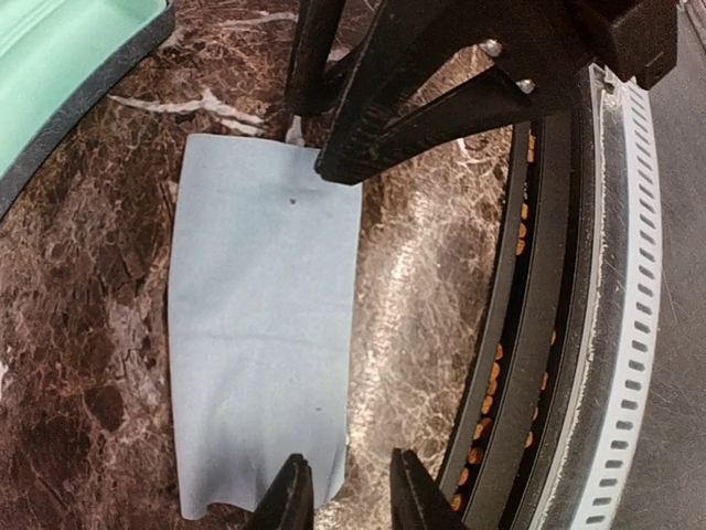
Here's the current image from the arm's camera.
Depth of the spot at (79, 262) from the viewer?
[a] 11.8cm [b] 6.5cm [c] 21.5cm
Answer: a
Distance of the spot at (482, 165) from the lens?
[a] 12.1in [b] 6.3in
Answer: b
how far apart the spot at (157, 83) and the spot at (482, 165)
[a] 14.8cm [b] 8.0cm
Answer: a
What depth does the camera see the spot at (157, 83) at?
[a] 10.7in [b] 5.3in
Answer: b
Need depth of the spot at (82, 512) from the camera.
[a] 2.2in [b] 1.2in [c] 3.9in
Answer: c
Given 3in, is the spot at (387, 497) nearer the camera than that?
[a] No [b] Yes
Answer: a
